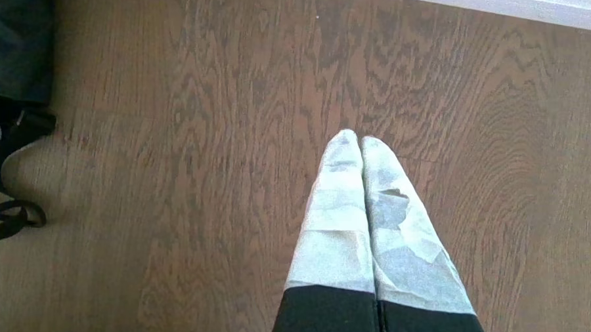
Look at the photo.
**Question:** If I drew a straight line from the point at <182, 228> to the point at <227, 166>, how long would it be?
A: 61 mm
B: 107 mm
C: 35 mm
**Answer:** B

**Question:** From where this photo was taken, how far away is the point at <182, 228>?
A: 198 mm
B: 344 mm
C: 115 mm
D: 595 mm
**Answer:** D

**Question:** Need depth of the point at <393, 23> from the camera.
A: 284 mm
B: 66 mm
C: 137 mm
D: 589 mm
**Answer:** D

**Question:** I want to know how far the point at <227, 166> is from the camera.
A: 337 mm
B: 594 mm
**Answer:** B

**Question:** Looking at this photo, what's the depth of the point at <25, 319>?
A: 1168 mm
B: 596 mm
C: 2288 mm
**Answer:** B

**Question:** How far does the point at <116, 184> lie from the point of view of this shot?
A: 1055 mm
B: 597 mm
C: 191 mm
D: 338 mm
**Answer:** B

